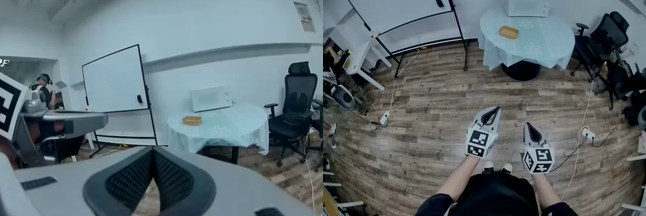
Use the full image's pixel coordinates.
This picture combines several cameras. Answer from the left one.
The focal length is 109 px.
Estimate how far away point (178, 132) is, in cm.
82.7
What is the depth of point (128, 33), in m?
1.590
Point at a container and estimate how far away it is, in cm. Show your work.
Position in the image: (192, 121)
Edges: (182, 121), (202, 121)
Apparent size = 202 - 182 = 20 px
Real size ≈ 16.6 cm
Distance from the camera = focal length · real size / apparent size = 109 · 16.6 / 20 = 90.5 cm
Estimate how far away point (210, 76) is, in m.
1.449
